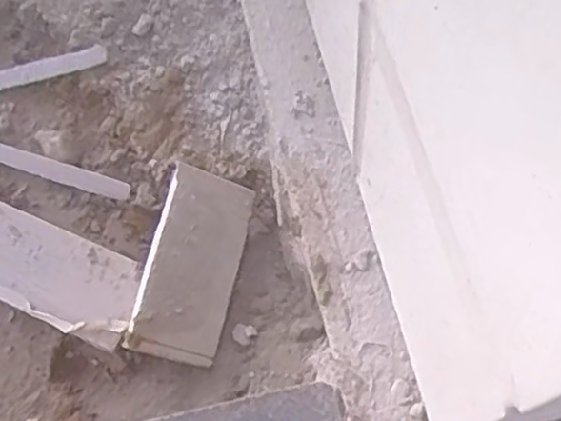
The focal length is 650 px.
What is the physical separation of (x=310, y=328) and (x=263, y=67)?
23.1 cm

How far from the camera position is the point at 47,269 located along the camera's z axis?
0.564 metres

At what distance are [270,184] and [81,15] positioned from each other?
10.88 inches

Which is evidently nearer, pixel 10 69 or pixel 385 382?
pixel 385 382

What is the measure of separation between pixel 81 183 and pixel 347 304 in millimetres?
296

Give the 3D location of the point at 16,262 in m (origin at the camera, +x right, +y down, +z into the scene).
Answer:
(-0.227, 0.045, 0.569)

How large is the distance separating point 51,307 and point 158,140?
0.597 ft

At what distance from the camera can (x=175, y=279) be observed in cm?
54.7

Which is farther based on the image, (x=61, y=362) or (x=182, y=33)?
(x=182, y=33)

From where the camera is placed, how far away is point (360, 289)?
1.595 ft

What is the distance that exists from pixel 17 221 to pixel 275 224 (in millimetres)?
225

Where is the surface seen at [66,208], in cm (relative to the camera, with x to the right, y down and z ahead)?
(-20.4, -0.2, 62.7)

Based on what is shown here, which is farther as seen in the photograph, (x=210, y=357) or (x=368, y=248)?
(x=210, y=357)

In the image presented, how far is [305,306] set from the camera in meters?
0.570

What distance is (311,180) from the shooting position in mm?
528

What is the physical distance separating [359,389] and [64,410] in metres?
0.259

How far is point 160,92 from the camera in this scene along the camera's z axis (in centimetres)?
64.1

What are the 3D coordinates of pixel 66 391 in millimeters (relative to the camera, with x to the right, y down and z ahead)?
(-182, 154, 561)

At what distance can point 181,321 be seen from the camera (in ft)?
1.777

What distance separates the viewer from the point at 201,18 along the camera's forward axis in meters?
0.662

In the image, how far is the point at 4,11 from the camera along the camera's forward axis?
70.1 cm

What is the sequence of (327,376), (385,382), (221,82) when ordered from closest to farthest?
(385,382) → (327,376) → (221,82)

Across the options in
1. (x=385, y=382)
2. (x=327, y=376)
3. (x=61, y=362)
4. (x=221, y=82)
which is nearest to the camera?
(x=385, y=382)
